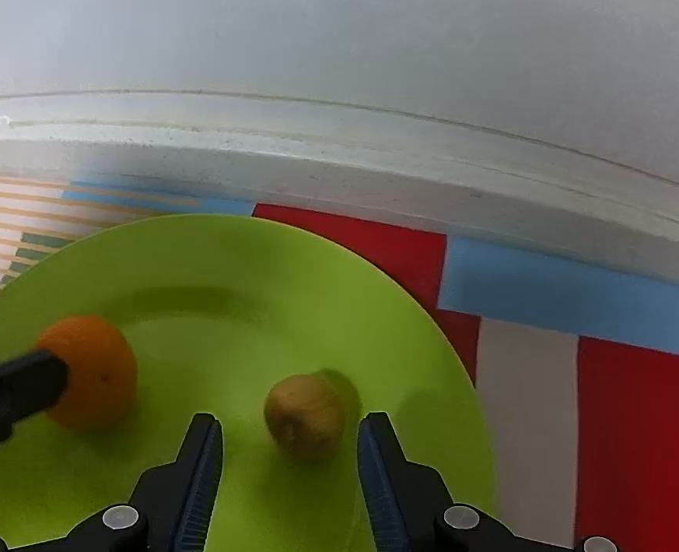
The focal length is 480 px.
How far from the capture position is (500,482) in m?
0.155

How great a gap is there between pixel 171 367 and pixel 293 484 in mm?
65

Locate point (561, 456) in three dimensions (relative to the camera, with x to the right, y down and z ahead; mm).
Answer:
(88, 68, 162)

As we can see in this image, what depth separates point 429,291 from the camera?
0.196 metres

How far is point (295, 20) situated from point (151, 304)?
12.6cm

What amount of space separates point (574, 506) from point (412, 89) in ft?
0.559

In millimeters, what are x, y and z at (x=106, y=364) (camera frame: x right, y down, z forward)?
(-76, 29, 142)

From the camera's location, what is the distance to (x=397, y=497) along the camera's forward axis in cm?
8.6

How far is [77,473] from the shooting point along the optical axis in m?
0.143

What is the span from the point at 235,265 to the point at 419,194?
82 millimetres

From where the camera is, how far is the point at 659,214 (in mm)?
182

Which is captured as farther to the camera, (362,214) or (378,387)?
(362,214)

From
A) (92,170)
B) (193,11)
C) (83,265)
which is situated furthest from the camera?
(92,170)

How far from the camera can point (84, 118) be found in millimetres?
209

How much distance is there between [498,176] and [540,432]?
0.104 m

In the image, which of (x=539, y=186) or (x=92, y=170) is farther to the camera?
(x=92, y=170)

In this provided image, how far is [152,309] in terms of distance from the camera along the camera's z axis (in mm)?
185

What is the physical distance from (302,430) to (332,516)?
3.2cm

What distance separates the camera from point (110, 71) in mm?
189

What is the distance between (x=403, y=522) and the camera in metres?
0.079

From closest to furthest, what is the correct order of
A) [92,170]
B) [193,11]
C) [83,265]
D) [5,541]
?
[5,541] → [193,11] → [83,265] → [92,170]

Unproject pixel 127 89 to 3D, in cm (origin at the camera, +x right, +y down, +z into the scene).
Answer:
(-9.7, -8.9, 19.6)

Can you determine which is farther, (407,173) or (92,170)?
(92,170)
